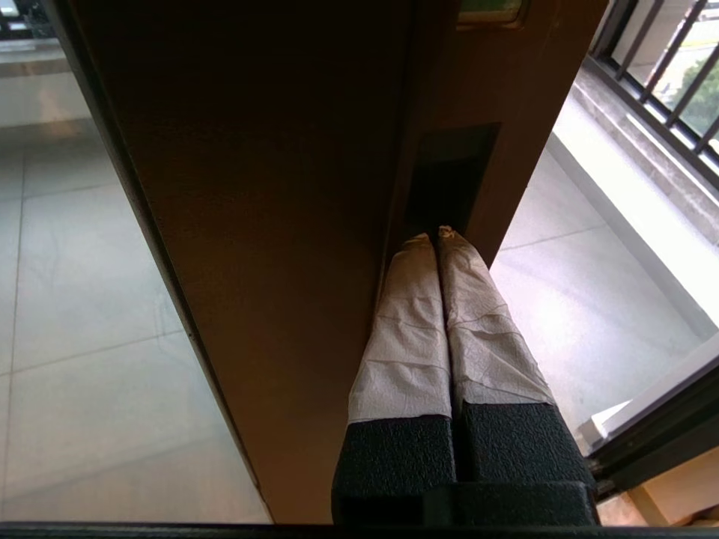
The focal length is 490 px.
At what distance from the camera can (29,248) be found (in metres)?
1.42

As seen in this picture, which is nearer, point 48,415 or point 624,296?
point 48,415

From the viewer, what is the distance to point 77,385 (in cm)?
119.6

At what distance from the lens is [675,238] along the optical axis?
141.5cm

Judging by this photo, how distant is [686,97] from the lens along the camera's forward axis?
1.39m

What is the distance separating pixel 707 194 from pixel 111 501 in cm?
170.7

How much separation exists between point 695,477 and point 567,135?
1.25 metres

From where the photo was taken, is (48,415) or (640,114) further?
(640,114)

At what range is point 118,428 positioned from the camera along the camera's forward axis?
3.747 feet

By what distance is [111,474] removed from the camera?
3.551 feet

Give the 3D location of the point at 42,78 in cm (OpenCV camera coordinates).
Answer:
(-94.7, -57.3, 152.0)

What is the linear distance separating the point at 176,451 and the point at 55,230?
2.562ft

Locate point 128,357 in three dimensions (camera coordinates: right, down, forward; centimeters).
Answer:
(-57.4, 22.2, 124.6)

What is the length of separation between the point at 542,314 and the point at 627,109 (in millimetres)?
764

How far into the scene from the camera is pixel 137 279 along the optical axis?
1383mm

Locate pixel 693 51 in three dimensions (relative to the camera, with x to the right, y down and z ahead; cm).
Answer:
(98.6, -64.7, 137.1)

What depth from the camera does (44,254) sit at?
1410mm

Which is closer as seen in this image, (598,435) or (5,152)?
(598,435)

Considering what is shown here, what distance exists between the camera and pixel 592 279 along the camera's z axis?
1.51 meters

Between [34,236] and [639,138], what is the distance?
6.042 ft

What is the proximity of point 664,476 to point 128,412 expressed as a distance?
3.953 ft
